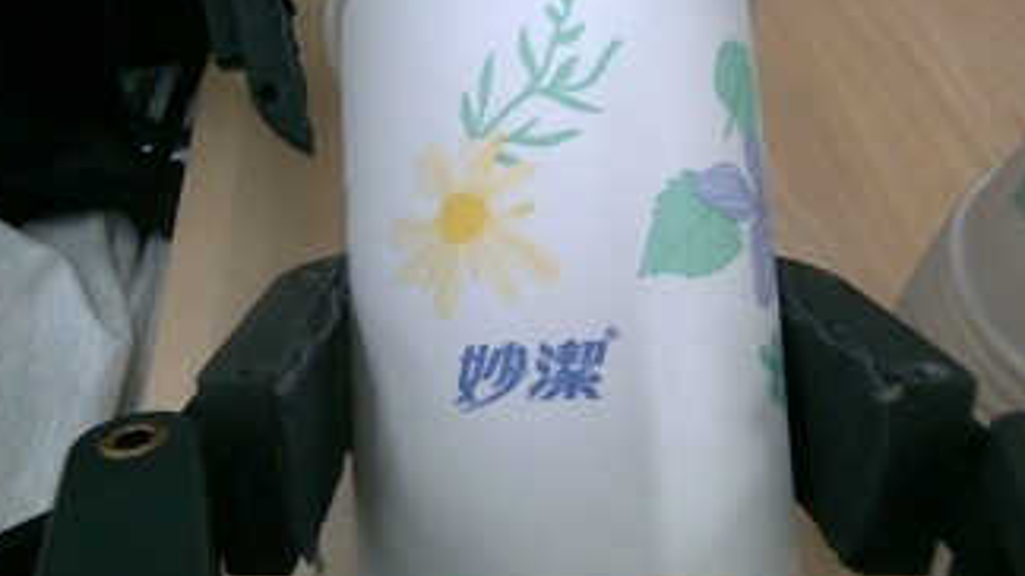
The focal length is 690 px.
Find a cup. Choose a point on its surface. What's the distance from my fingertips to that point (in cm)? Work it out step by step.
Where the fingertips would meet: pixel (549, 308), depth ~ 11.2 cm
Cup: pixel (561, 254), depth ~ 7.7 cm
Ahead = object depth - fingertip depth = 7.7 - 11.2 = -3.5 cm
Right of the fingertips ~ -0.1 cm
Down from the fingertips ~ -0.8 cm
Total distance = sqrt(ahead**2 + right**2 + down**2) = sqrt((-3.5)**2 + (-0.1)**2 + (-0.8)**2) = 3.6 cm
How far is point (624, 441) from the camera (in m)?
0.073
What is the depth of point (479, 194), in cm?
8.0
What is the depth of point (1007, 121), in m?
0.275
